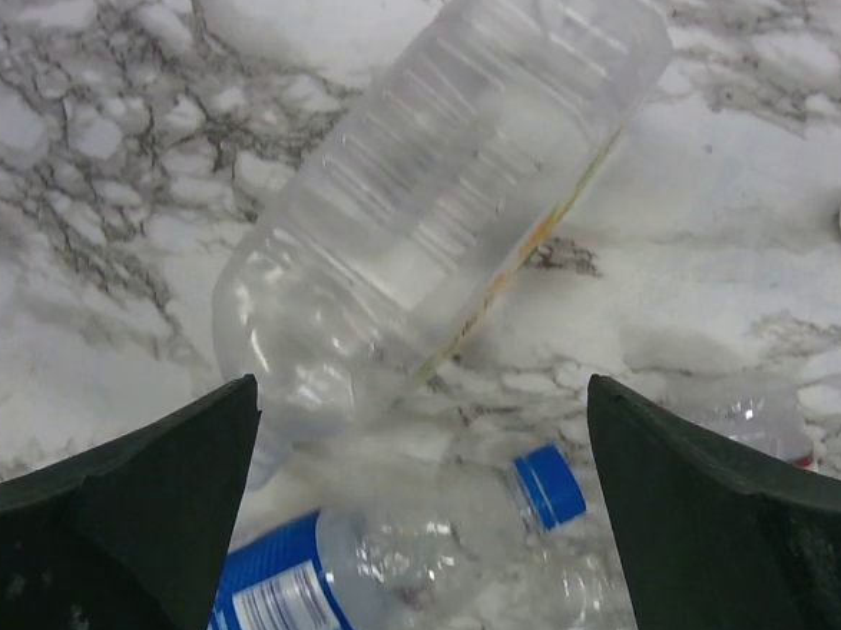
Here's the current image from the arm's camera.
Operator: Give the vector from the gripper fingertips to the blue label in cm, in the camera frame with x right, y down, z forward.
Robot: [-5.4, 8.4, 5.1]
